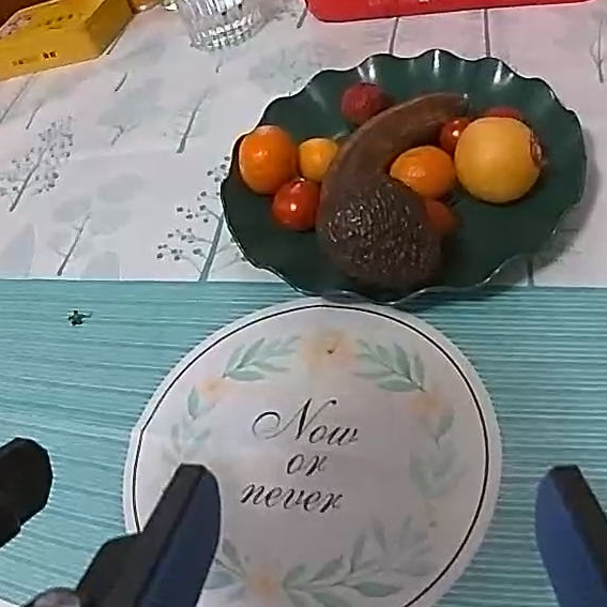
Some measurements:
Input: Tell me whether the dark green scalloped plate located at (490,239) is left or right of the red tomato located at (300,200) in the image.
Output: right
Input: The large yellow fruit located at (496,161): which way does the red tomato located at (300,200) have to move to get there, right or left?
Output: right
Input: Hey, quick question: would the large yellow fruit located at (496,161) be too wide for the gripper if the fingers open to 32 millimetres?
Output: yep
